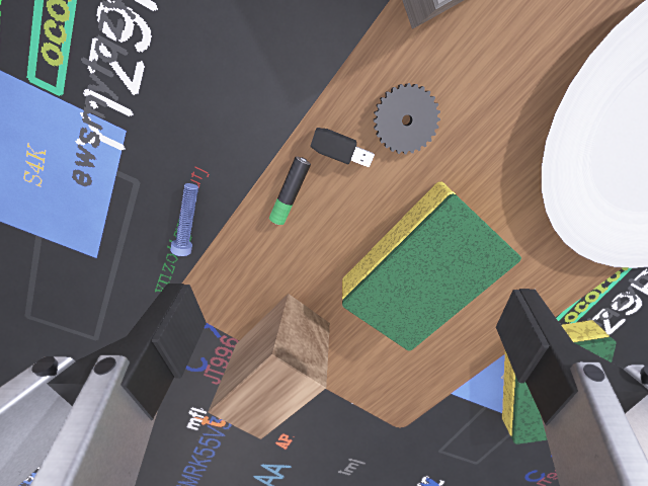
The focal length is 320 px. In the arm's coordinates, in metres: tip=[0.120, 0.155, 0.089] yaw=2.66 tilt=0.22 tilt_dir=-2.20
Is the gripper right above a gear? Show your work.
Gear: pixel (418, 115)
Where the gripper would land: (347, 203)
Error right in the image ≈ 0.039 m
Error up in the image ≈ 0.054 m
Image right, in the arm's axes = (cos(yaw), sin(yaw)) = (cos(2.66), sin(2.66)) = (-0.886, 0.463)
Image up, in the arm's axes = (-sin(yaw), cos(yaw)) = (-0.463, -0.886)
Move = error right × image right + error up × image up = 0.039 × (-0.886, 0.463) + 0.054 × (-0.463, -0.886) = (-0.060, -0.030) m
Target = tip + move = (0.120, 0.155) + (-0.060, -0.030) = (0.060, 0.125) m
Distance to move = √((-0.060)² + (-0.030)²) = 0.067 m
Lined up (within 0.02 m)? 0.067 ≥ 0.02, so no
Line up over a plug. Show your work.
Plug: pixel (339, 147)
Where the gripper would land: (347, 203)
Error right in the image ≈ -0.005 m
Error up in the image ≈ 0.038 m
Image right, in the arm's axes = (cos(yaw), sin(yaw)) = (cos(2.66), sin(2.66)) = (-0.886, 0.463)
Image up, in the arm's axes = (-sin(yaw), cos(yaw)) = (-0.463, -0.886)
Move = error right × image right + error up × image up = -0.005 × (-0.886, 0.463) + 0.038 × (-0.463, -0.886) = (-0.013, -0.036) m
Target = tip + move = (0.120, 0.155) + (-0.013, -0.036) = (0.107, 0.119) m
Distance to move = √((-0.013)² + (-0.036)²) = 0.038 m
Lined up before moving (within 0.02 m)? 0.038 ≥ 0.02, so no
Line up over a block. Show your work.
Block: pixel (274, 369)
Where the gripper would land: (347, 203)
Error right in the image ≈ -0.044 m
Error up in the image ≈ -0.083 m
Image right, in the arm's axes = (cos(yaw), sin(yaw)) = (cos(2.66), sin(2.66)) = (-0.886, 0.463)
Image up, in the arm's axes = (-sin(yaw), cos(yaw)) = (-0.463, -0.886)
Move = error right × image right + error up × image up = -0.044 × (-0.886, 0.463) + (-0.083) × (-0.463, -0.886) = (0.077, 0.053) m
Target = tip + move = (0.120, 0.155) + (0.077, 0.053) = (0.197, 0.208) m
Distance to move = √(0.077² + 0.053²) = 0.093 m
Lined up before moving (within 0.02 m)? 0.093 ≥ 0.02, so no
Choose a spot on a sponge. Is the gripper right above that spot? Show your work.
Sponge: pixel (426, 268)
Where the gripper would land: (347, 203)
Error right in the image ≈ 0.049 m
Error up in the image ≈ -0.031 m
Image right, in the arm's axes = (cos(yaw), sin(yaw)) = (cos(2.66), sin(2.66)) = (-0.886, 0.463)
Image up, in the arm's axes = (-sin(yaw), cos(yaw)) = (-0.463, -0.886)
Move = error right × image right + error up × image up = 0.049 × (-0.886, 0.463) + (-0.031) × (-0.463, -0.886) = (-0.029, 0.050) m
Target = tip + move = (0.120, 0.155) + (-0.029, 0.050) = (0.091, 0.205) m
Distance to move = √((-0.029)² + 0.050²) = 0.058 m
Lined up (within 0.02 m)? 0.058 ≥ 0.02, so no
